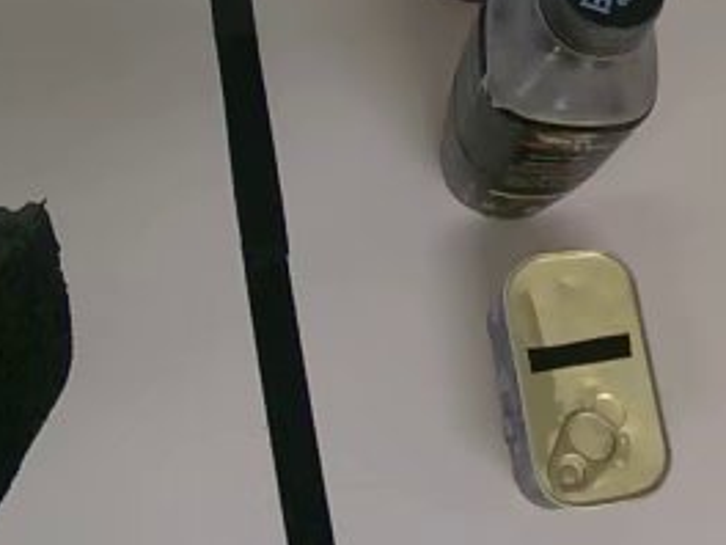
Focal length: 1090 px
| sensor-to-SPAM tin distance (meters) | 0.429 |
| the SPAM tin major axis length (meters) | 0.099 |
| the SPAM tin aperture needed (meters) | 0.062 |
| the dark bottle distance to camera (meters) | 0.384 |
